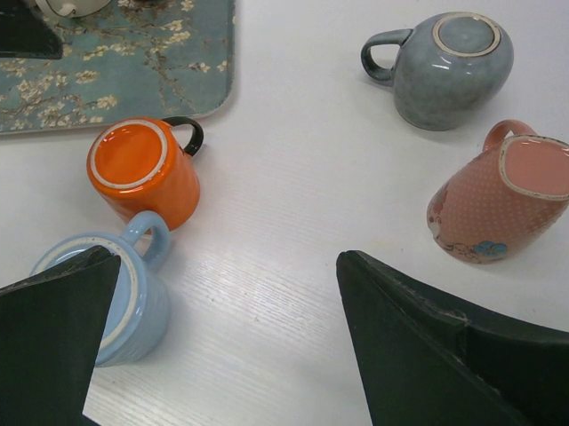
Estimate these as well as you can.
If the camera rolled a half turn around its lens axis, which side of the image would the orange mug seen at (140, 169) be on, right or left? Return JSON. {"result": "right"}
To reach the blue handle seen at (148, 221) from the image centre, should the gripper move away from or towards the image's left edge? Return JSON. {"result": "towards"}
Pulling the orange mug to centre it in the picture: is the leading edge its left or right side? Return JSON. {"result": "right"}
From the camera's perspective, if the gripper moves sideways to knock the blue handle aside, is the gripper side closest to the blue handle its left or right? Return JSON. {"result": "left"}
